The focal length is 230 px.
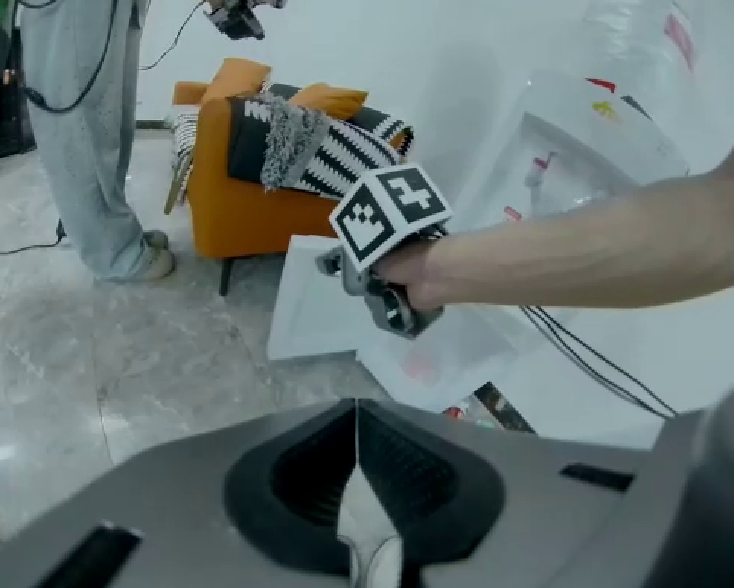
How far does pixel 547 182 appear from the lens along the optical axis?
0.316 metres

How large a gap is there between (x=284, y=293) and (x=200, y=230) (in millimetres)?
314

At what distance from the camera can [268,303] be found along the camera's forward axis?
0.731 metres

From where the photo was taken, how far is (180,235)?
0.756m

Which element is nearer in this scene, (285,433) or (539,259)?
(285,433)

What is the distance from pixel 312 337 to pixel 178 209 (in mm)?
946

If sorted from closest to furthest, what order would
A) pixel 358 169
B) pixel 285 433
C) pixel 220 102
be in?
pixel 285 433
pixel 220 102
pixel 358 169

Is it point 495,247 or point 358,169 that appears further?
point 358,169

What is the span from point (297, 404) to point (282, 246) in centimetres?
46.3

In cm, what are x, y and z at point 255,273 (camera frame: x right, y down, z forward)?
(-41.6, -7.6, 79.9)

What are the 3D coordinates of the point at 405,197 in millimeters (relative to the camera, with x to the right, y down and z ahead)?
(32, -80, 179)

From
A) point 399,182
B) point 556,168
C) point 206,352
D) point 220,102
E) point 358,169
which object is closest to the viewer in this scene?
point 399,182

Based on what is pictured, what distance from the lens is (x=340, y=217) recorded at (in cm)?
20.6

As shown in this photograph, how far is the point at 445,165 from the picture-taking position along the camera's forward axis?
2.320 ft

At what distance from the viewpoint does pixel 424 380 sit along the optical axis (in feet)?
1.865

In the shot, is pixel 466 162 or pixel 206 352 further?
pixel 466 162

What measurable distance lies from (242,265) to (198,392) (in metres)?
0.494

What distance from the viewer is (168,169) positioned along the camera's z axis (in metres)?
1.031

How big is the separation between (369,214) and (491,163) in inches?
12.54

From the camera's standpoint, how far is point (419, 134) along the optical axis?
0.734 m

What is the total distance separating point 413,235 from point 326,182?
44.6cm

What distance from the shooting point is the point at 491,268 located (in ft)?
0.508

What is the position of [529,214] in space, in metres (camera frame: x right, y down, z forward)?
(0.292, -0.142, 0.353)
